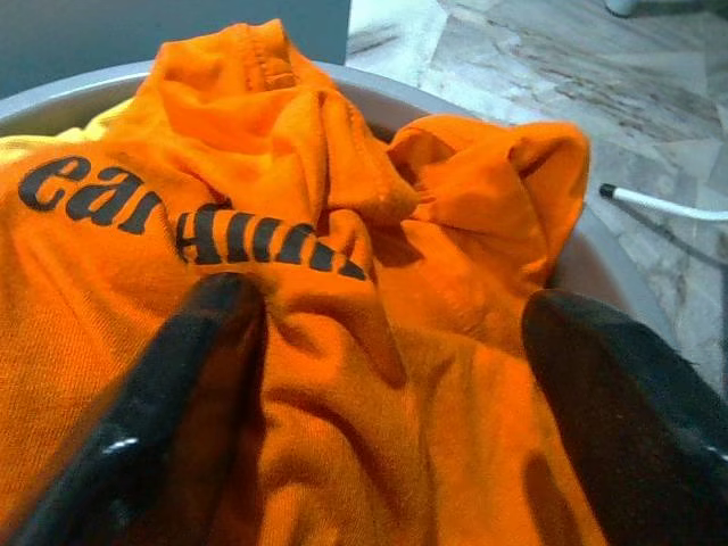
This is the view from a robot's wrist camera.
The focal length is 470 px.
pixel column 340, row 515 distance to camera (metres): 0.080
distance camera to pixel column 249, row 276 (metres): 0.101
deeper object, pixel column 412, row 341 vs pixel column 604, row 338: pixel column 412, row 341
